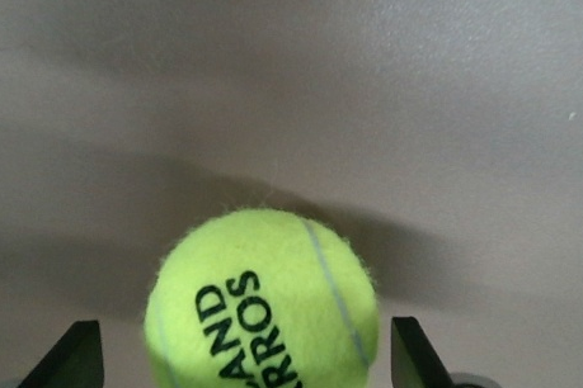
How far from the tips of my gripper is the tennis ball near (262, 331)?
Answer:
Close to 5.3cm.
